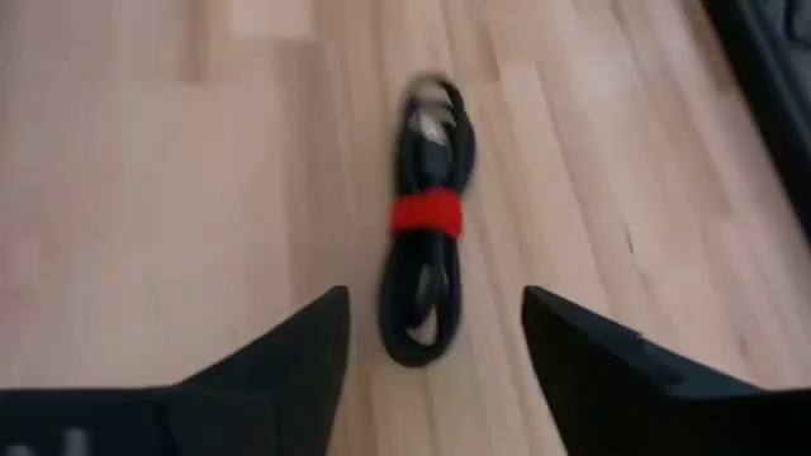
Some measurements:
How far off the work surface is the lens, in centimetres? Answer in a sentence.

The camera is at 17.8 centimeters.

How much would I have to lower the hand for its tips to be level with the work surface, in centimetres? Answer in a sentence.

The tips are 7.2 centimeters up.

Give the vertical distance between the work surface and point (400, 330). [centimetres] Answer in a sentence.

Its height is 1.5 centimeters.

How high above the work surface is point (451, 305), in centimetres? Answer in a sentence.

Its height is 2.0 centimeters.

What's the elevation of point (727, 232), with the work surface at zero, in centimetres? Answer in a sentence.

It's 0.0 centimeters up.

